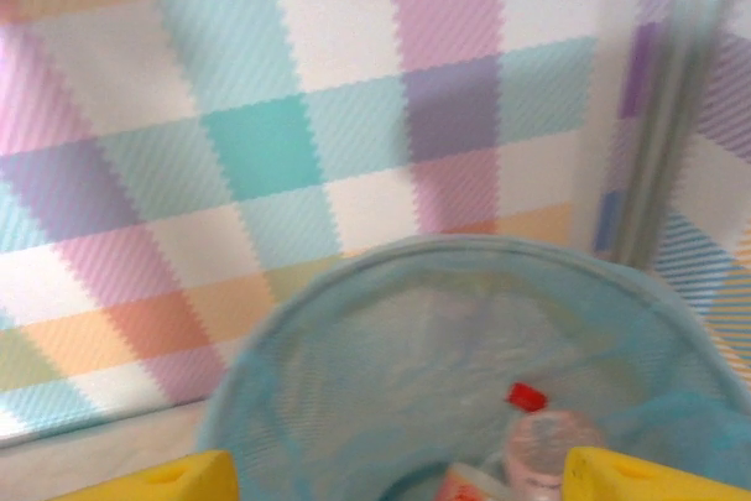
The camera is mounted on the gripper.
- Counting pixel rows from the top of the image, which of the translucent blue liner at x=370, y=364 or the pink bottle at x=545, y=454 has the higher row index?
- the pink bottle
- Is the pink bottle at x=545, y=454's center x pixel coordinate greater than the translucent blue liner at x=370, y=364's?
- yes
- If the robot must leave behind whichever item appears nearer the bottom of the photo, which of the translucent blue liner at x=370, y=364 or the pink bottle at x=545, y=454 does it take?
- the translucent blue liner
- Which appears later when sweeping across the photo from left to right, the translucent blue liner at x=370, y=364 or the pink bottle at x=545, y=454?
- the pink bottle
